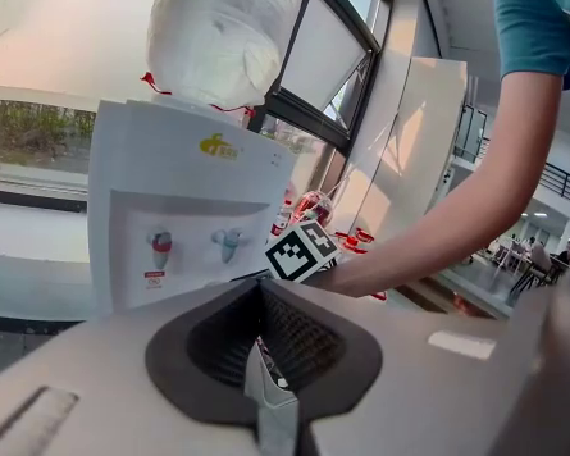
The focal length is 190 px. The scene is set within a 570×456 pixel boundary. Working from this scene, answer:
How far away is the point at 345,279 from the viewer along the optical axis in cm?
25.2

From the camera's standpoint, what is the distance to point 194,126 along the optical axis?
181 millimetres

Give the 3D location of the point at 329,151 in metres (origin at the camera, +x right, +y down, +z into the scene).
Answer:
(0.382, -0.614, 1.505)

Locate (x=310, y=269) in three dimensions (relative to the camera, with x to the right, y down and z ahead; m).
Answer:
(0.031, 0.051, 0.240)

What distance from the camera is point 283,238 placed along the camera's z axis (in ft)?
0.85

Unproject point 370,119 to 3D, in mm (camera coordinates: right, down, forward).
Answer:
(677, -788, 1282)

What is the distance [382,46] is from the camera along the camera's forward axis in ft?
3.52

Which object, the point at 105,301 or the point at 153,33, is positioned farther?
the point at 105,301

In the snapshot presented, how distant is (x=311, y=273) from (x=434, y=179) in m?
1.27

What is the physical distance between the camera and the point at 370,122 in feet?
4.21

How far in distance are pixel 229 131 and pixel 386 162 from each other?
4.425ft

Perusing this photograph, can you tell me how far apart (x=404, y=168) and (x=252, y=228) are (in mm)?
1263

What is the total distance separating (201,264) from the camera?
31.0 cm

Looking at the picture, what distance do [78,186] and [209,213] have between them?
768mm

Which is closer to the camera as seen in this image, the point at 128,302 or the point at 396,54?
the point at 128,302

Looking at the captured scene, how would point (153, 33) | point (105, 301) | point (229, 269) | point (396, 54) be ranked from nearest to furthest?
point (153, 33) < point (105, 301) < point (229, 269) < point (396, 54)

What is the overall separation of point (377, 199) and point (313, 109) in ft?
2.51

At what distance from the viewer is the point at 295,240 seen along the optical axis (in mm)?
253

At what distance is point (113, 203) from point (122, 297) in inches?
6.60

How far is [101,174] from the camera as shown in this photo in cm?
14.4

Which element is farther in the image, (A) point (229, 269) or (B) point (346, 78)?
(B) point (346, 78)

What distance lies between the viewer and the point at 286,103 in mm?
845

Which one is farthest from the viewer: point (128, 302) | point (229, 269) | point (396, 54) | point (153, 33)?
point (396, 54)
